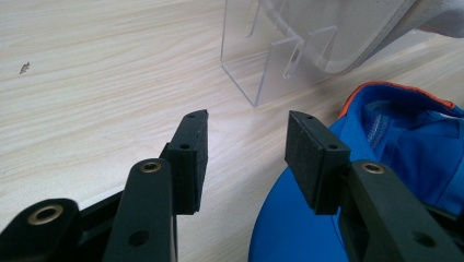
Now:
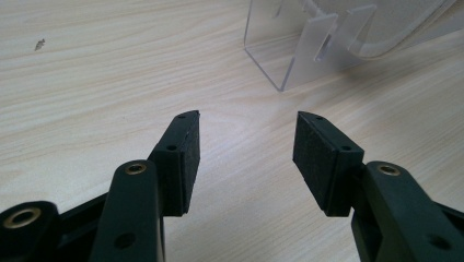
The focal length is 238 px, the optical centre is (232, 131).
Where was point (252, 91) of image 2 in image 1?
[228, 106]
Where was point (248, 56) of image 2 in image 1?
[225, 73]
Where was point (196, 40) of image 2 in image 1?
[176, 59]
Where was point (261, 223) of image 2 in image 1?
[233, 233]
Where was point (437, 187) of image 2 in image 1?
hidden
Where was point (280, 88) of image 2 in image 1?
[254, 104]
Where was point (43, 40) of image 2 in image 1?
[28, 64]
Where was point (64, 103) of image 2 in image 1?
[47, 124]
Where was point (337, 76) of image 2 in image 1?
[309, 90]
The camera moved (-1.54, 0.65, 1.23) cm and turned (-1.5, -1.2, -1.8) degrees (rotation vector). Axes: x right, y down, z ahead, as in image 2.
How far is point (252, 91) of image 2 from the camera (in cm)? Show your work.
In image 1: (228, 106)
Lens distortion: small
With the camera's turn undone = (228, 106) rotated by (1.5, 1.2, 1.8) degrees = (234, 100)
Parallax in x = 234 − 252 = -18 px
Pixels from centre = 234 − 232 = 2 px
Depth = (focal length × move right − pixels from centre × move ahead) ÷ parallax = (238 × (-1.54) − 2 × 1.23) ÷ (-18) = (-366.52 − 2.46) ÷ (-18) = -368.98 ÷ (-18) = 20.5 cm
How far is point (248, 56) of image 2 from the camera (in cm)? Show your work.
In image 1: (225, 73)
Lens distortion: small
With the camera's turn undone = (225, 73) rotated by (1.5, 1.2, 1.8) degrees = (232, 66)
Parallax in x = 232 − 248 = -16 px
Pixels from centre = 232 − 232 = 0 px
Depth = (focal length × move right − pixels from centre × move ahead) ÷ parallax = (238 × (-1.54) − 0 × 1.23) ÷ (-16) = (-366.52 − 0) ÷ (-16) = -366.52 ÷ (-16) = 22.9 cm
